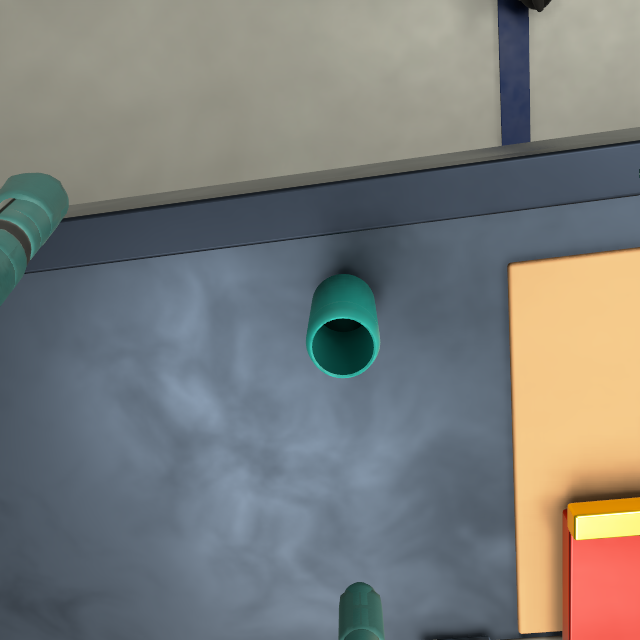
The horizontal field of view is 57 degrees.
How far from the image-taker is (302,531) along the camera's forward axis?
353 millimetres

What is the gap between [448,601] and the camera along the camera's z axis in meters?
0.367

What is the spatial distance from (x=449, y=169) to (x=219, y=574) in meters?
0.274

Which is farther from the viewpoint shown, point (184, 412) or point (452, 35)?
point (452, 35)

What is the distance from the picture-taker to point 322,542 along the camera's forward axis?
1.165ft

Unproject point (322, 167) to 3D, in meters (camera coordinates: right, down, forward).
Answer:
(0.005, -0.277, 1.077)

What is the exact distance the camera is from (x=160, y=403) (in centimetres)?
32.6

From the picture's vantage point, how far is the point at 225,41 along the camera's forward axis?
1009mm

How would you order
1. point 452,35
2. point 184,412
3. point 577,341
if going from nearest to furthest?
point 577,341, point 184,412, point 452,35

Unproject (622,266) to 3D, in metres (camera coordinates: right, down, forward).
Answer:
(0.145, -0.026, 0.283)

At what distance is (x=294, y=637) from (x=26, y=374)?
9.24 inches

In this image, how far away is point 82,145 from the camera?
1.080 m

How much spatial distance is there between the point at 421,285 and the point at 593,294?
83 millimetres

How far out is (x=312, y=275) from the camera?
29.6 cm

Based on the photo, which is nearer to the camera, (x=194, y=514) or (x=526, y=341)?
(x=526, y=341)

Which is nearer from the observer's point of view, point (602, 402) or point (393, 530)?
point (602, 402)

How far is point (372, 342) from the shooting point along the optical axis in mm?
268

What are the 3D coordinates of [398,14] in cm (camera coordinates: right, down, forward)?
(13.0, -50.8, 98.4)

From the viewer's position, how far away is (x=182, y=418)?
32.9 centimetres

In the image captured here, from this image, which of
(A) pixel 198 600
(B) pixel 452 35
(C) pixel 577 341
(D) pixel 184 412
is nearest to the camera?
(C) pixel 577 341

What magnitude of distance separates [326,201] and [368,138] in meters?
0.827

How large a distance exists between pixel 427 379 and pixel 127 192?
0.936 meters

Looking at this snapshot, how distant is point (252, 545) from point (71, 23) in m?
0.991
